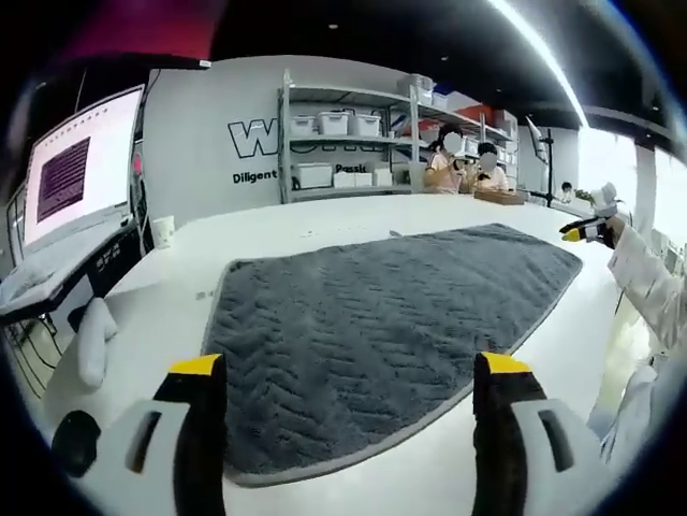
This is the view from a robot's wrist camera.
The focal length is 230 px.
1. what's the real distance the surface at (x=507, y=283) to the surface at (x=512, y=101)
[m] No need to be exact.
About 5.30 meters apart.
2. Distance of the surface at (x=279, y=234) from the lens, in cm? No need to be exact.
That's 54 centimeters.
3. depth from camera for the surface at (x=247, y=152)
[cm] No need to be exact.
Roughly 227 centimeters.
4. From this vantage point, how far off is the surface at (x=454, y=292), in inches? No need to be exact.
Approximately 10 inches.
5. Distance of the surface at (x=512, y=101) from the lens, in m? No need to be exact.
2.91 meters.
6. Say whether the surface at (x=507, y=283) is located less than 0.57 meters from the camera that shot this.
yes
